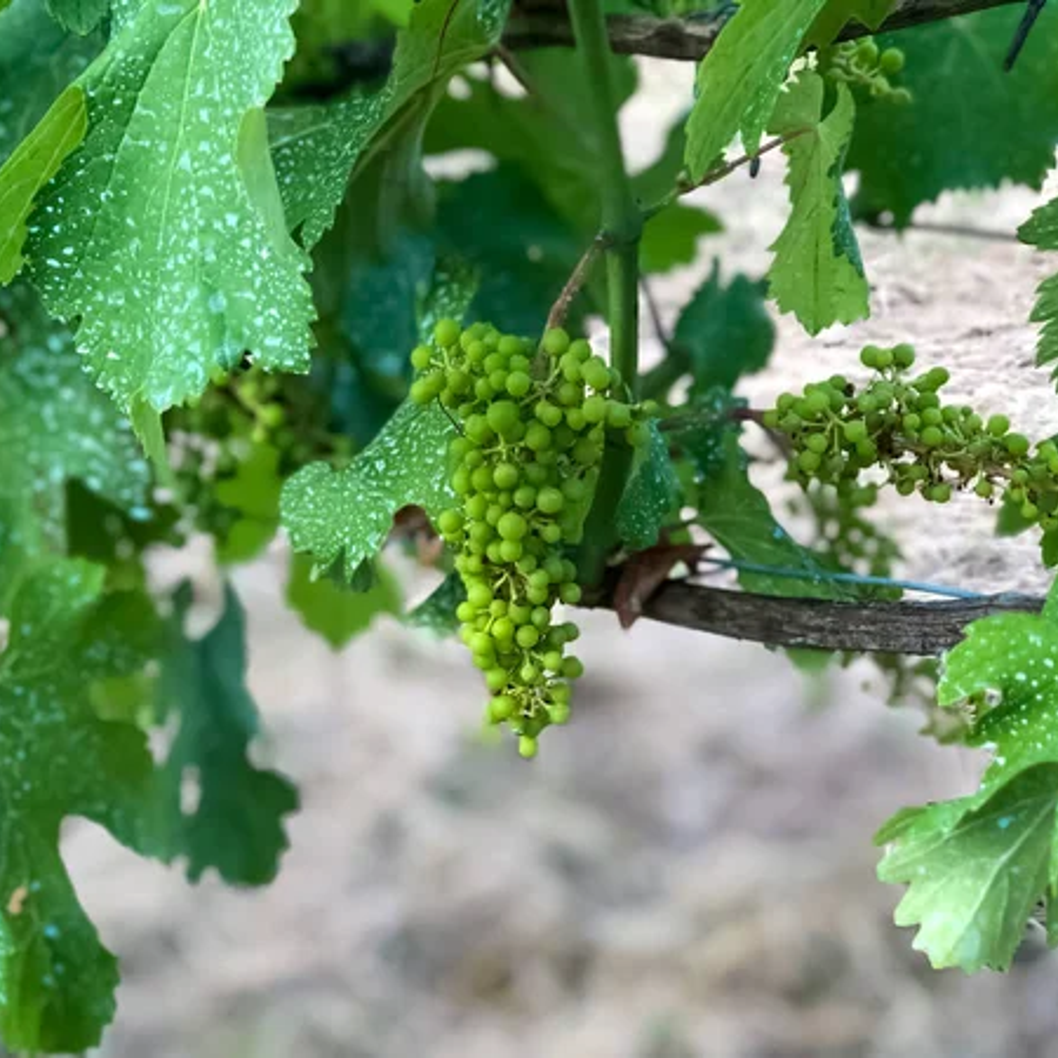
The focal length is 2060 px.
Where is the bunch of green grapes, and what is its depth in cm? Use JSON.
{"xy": [520, 499], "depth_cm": 54.8}
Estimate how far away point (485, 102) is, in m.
0.848
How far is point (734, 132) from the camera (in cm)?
52.3
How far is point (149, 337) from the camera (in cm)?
53.5
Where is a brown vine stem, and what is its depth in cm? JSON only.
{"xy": [821, 619], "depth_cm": 59.6}
